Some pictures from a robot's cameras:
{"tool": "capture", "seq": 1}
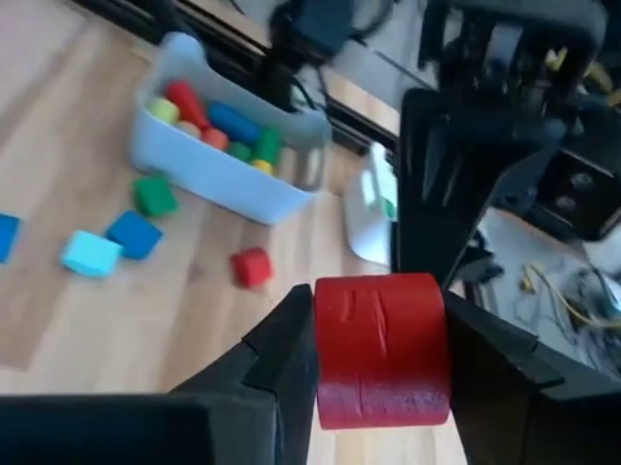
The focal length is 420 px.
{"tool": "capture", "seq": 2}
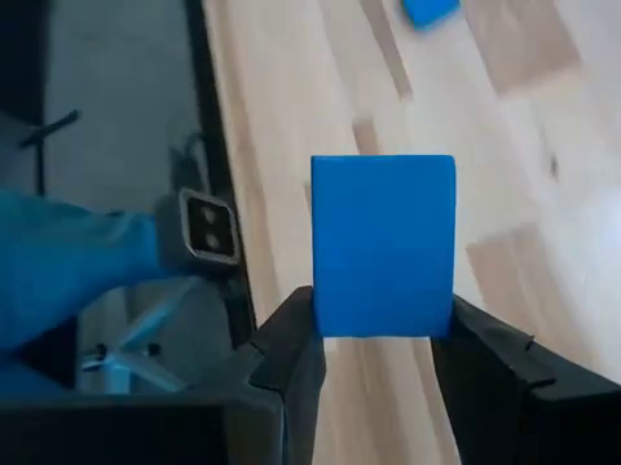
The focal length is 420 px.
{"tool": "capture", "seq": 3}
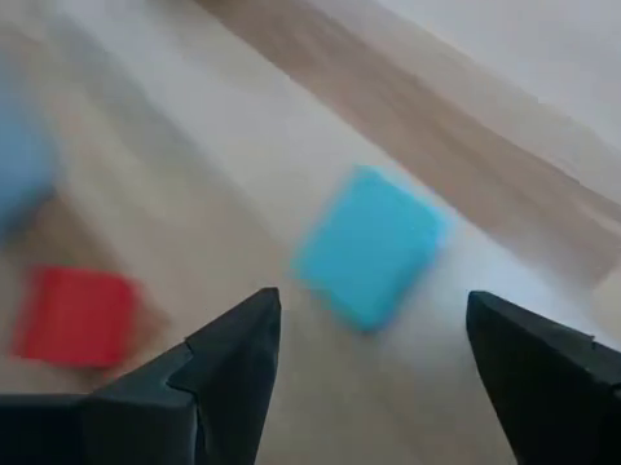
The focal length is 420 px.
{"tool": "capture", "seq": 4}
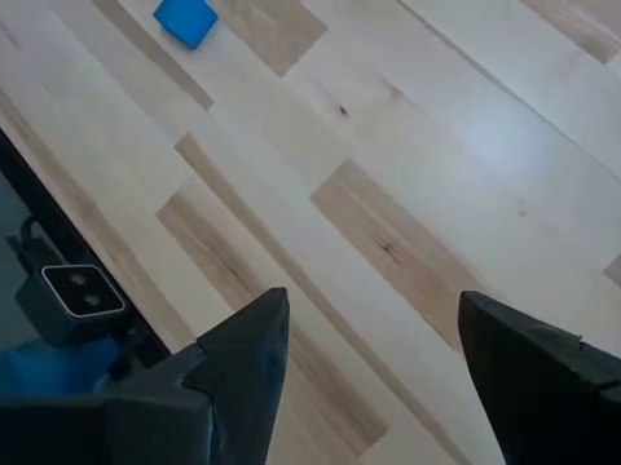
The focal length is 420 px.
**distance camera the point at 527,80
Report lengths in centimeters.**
24.1

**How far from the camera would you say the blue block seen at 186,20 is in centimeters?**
29.6

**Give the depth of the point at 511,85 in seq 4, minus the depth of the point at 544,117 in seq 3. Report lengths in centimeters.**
11.4

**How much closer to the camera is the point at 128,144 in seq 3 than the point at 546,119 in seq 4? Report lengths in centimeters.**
5.0

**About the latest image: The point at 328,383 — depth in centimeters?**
25.9

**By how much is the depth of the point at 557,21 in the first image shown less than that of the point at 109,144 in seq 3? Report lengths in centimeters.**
6.1

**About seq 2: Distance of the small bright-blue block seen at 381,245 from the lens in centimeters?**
8.7

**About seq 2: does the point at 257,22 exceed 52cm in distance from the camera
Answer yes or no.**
No.

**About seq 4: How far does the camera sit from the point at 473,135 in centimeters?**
24.7

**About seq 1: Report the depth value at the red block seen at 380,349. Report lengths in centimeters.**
8.9

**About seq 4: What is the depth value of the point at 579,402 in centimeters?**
5.8

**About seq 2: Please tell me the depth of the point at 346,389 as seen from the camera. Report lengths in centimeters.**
24.1

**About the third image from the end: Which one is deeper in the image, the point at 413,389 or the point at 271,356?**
point at 413,389

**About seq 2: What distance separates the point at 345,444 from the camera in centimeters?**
23.5

